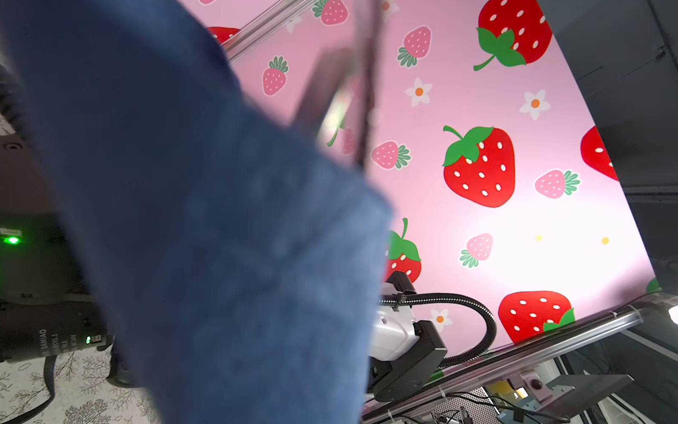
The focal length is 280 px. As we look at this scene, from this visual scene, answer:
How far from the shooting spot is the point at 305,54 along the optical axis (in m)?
0.754

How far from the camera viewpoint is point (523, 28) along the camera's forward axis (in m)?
0.698

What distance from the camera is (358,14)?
0.728 metres

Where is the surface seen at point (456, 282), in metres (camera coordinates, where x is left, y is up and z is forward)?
(-0.303, -0.175, 0.754)

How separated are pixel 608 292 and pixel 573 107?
424 millimetres

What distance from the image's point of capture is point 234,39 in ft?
2.436

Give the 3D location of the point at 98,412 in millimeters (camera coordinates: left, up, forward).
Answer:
(291, -226, 303)

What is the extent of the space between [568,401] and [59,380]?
889 mm

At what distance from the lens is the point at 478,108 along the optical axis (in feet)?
2.356

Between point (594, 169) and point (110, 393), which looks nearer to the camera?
point (110, 393)

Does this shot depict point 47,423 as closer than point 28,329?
No

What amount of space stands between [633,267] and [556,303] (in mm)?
178

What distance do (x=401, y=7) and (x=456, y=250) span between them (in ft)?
1.875

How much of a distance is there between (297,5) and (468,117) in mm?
495

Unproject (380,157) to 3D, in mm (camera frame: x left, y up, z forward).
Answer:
(-102, 126, 748)

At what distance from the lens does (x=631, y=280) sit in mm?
727

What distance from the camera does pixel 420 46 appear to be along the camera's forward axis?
2.378ft

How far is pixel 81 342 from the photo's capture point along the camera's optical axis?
15.5cm

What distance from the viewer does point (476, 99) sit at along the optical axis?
28.22 inches

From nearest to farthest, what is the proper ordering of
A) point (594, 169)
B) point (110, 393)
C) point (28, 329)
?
point (28, 329) → point (110, 393) → point (594, 169)

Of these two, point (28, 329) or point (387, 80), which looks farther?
point (387, 80)

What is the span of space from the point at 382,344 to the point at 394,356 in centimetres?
2.9

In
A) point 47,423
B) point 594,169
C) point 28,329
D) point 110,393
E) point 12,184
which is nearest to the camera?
point 12,184
